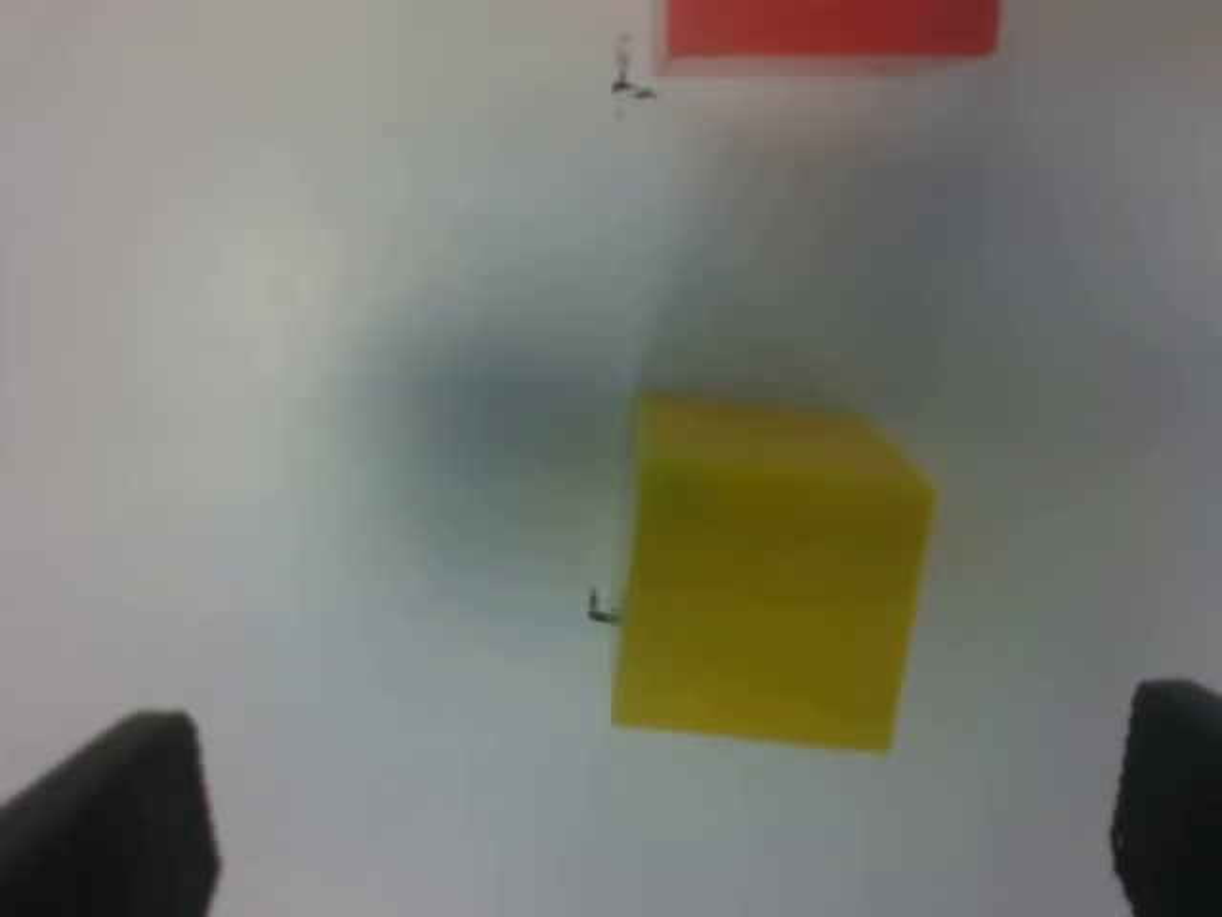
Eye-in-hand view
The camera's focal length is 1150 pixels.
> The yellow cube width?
Approximately 3.8 cm
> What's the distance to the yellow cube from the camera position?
Approximately 15.3 cm
